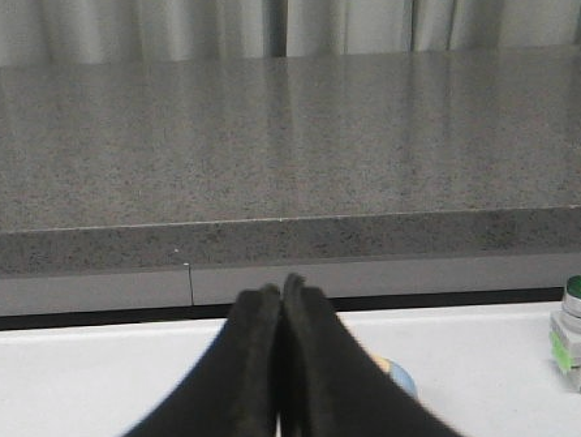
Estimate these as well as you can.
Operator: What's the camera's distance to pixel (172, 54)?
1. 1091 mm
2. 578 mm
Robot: 1.
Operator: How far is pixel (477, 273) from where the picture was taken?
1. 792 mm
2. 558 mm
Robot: 2.
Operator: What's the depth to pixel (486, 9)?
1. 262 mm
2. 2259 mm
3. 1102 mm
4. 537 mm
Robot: 3.
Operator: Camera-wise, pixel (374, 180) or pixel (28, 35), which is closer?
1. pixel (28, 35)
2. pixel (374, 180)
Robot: 2.
